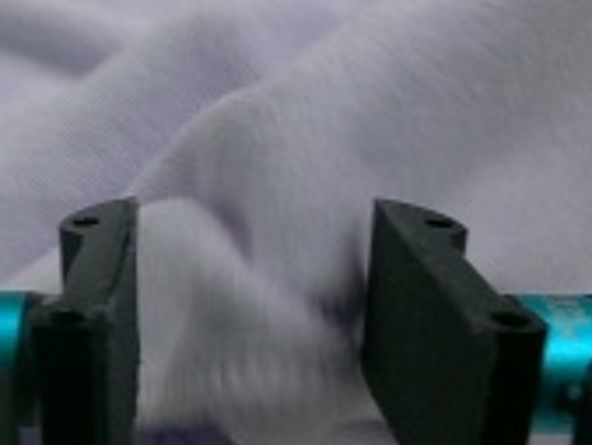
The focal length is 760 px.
**How much distance separates the camera from the surface at (26, 22) (m)? Leave out the unit.**
0.225

**Is the surface at (453, 303) more distant from the camera than 0.2 metres? (yes/no)**
no

**what is distance of the surface at (218, 162) to the camera
Use m. Leave out the unit.**
0.122

**What's the distance from my viewpoint to the surface at (292, 299) (m)? Leave out the unit.**
0.118

**If you measured straight from the surface at (576, 376) to the surface at (218, 162) with a ruler, what would you get (m)? Leave out the unit.**
0.062

**How far would I have to move to get from the surface at (292, 299) to the surface at (306, 422) in a straight line (m)? Leave out the unit.**
0.021

**Measure the surface at (401, 15) to the surface at (26, 22), straight line. Use m. Leave out the unit.**
0.135

**Distance of the surface at (401, 15) from the lens (m)? Leave out the unit.**
0.140

